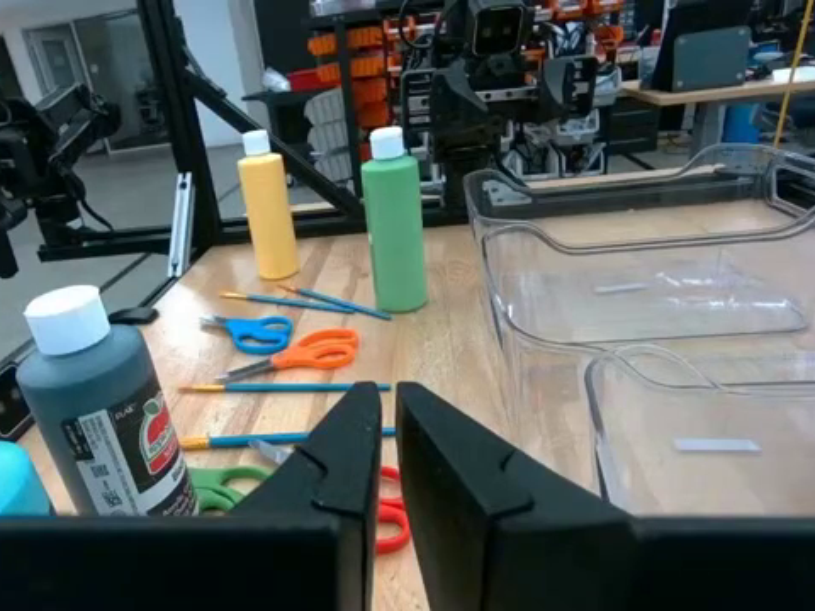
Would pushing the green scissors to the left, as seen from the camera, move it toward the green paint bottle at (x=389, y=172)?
no
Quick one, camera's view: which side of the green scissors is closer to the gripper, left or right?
right
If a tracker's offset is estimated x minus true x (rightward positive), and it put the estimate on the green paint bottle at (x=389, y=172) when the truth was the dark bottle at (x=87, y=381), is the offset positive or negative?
positive
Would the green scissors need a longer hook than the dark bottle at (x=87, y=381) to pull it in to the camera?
yes
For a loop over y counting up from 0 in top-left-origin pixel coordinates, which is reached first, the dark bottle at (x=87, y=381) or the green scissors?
the dark bottle
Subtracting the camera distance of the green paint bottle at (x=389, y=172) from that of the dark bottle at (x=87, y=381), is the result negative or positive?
negative
